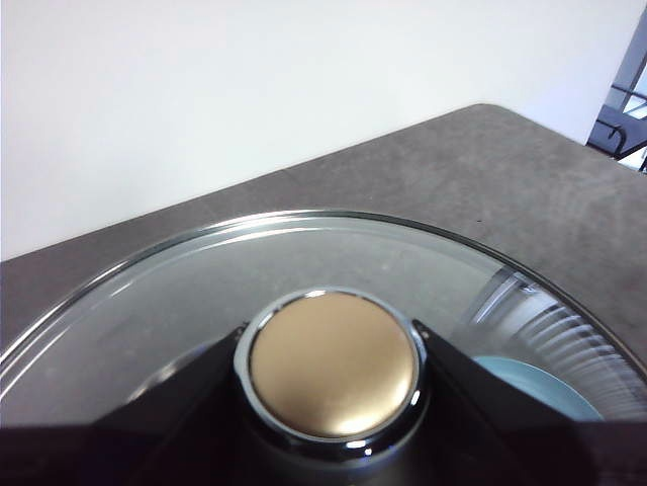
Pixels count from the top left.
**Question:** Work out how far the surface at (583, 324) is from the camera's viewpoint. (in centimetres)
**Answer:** Its depth is about 16.9 cm.

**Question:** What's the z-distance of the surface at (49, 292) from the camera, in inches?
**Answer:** The surface at (49, 292) sits about 22.4 in away.

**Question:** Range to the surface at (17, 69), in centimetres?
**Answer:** The depth is 49.8 cm.

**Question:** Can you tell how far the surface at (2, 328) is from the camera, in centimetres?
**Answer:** 52.6 cm, roughly.

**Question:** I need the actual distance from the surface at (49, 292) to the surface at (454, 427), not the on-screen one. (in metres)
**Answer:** Roughly 0.598 m in a straight line.

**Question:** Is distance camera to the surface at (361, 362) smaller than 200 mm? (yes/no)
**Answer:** yes

